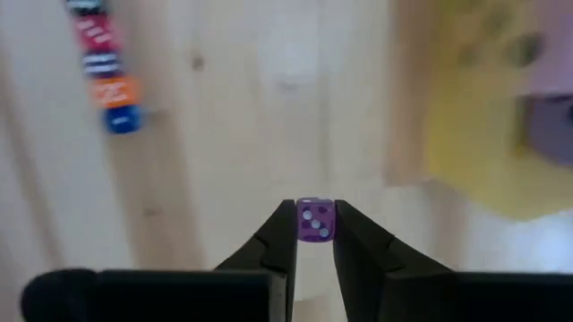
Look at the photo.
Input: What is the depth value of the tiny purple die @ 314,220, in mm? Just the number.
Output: 101
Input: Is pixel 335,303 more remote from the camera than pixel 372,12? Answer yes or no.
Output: Yes.
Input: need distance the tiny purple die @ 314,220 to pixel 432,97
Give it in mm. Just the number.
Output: 161
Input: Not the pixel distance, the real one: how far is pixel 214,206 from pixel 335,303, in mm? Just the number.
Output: 130
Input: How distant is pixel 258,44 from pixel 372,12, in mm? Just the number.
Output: 77
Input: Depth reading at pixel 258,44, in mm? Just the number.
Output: 170
